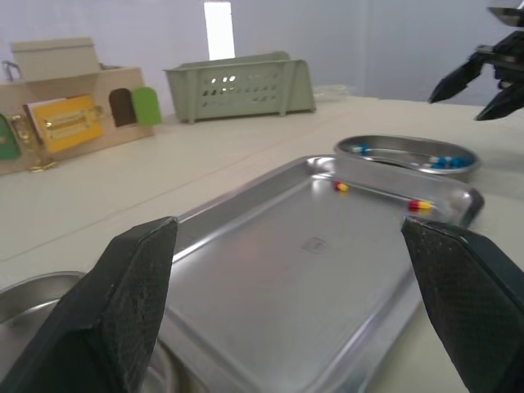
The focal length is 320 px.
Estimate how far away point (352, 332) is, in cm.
19.5
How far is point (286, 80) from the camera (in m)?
0.662
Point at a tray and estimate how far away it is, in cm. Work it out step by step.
Position in the image: (412, 153)
Opposite edges: (344, 139), (479, 166)
Span in pixels = √((479 − 344)² + (166 − 139)²) = 138 px
Actual span ≈ 17.3 cm
Distance from the camera = focal length × actual span ÷ span in pixels = 320 × 17.3 ÷ 138 = 40.1 cm
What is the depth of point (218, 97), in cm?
67.5
